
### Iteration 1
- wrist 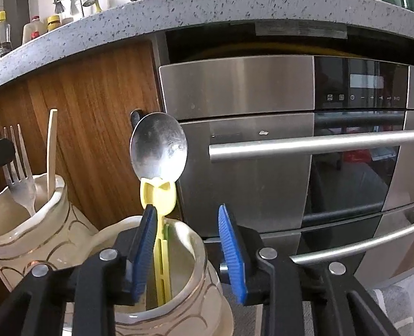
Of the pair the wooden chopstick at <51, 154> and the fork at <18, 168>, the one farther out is the fork.
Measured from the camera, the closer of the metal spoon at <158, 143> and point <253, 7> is the metal spoon at <158, 143>.

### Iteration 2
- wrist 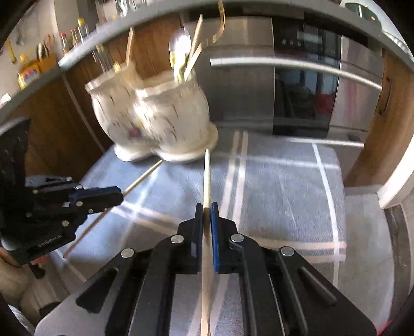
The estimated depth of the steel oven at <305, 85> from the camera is 0.307 metres.

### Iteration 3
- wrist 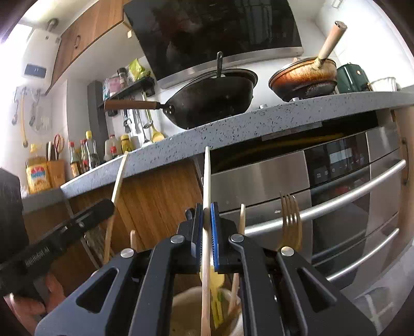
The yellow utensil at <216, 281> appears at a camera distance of 0.120 metres.
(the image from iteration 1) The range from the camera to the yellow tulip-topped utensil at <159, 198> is 0.144 metres.

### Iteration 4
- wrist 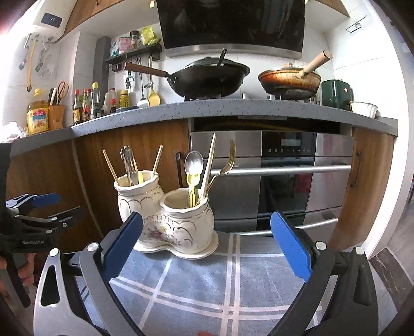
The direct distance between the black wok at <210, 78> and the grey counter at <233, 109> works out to 0.257 metres.
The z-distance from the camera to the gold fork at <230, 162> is 0.250 metres.
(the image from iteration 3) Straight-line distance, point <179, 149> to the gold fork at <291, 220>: 0.224 metres.
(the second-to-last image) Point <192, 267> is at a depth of 0.065 metres.
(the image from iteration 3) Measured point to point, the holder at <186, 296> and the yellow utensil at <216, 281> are 0.038 metres apart.
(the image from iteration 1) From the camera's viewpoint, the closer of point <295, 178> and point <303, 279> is point <303, 279>.
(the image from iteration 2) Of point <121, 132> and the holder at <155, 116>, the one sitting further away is point <121, 132>.
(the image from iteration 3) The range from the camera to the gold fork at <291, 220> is 0.231 metres.
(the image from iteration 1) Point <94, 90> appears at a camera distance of 0.274 metres.
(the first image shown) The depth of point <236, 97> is 0.279 metres.
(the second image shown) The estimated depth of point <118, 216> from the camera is 0.190 metres.
